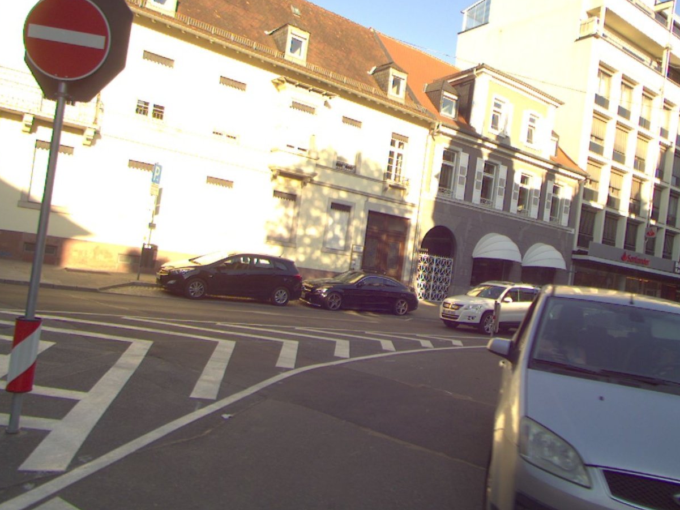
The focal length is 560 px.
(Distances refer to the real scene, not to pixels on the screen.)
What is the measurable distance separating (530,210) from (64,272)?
23.3 meters

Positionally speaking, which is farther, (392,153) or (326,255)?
(392,153)

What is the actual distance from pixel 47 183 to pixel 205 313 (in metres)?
8.61

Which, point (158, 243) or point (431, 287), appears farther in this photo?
point (431, 287)

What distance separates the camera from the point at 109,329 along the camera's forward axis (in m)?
8.95

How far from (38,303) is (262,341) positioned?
4.58 meters

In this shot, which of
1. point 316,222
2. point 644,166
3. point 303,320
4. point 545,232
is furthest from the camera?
point 644,166

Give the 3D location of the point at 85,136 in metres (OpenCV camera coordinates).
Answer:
(-7.84, -3.55, 18.04)

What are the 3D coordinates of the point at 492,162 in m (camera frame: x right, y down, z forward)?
(8.05, -4.69, 28.89)

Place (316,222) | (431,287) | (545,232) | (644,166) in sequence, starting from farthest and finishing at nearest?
(644,166)
(545,232)
(431,287)
(316,222)

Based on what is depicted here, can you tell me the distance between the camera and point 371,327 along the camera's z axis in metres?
15.0

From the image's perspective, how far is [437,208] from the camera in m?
27.0

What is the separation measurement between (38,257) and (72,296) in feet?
19.6

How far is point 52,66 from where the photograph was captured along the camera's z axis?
13.3ft

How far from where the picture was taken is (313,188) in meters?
23.3

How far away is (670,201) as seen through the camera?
131 feet

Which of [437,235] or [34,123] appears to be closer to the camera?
[34,123]

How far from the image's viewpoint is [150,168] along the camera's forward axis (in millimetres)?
19898

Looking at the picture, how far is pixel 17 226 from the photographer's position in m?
17.9

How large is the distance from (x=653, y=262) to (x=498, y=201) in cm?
1486

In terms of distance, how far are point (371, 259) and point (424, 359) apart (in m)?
15.2

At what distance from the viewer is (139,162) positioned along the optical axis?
19.6m

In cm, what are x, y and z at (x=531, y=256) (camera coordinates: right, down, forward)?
(1069, 9, 3036)
